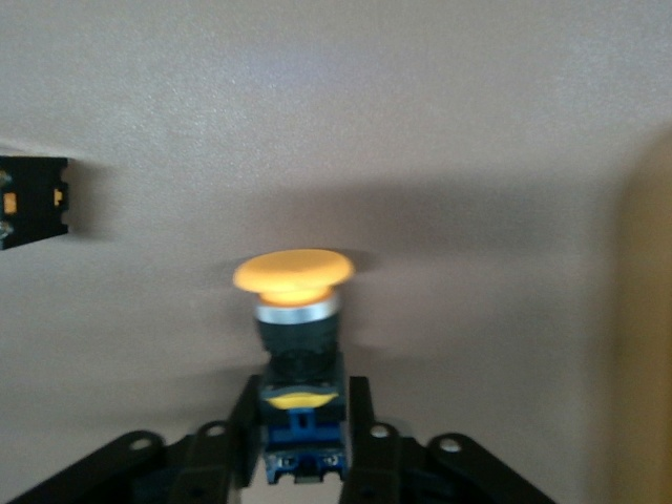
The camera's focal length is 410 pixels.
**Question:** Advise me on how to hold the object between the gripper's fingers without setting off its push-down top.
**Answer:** Grip its body, not the cap.

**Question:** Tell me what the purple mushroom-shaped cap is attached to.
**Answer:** The cap is yellow, not purple; it's on a dark body with a silvery collar.

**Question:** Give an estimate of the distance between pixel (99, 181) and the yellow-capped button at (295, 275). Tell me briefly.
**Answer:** The real-world distance between pixel (99, 181) and the yellow-capped button at (295, 275) is approximately 8.6 cm.

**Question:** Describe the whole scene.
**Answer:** Two black gripper fingers reach in from the bottom, with a yellow-capped push button on a dark and blue body between them. Behind it is a plain grey surface with soft shadows. A small black part with orange bits sits at the left edge, and a blurry tan shape runs down the right edge.

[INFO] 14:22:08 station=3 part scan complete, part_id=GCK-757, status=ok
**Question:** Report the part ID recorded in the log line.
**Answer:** The part ID is GCK-757.

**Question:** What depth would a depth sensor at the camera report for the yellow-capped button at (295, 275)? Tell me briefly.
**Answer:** The distance between the lens and the yellow-capped button at (295, 275) is 13.2 cm.

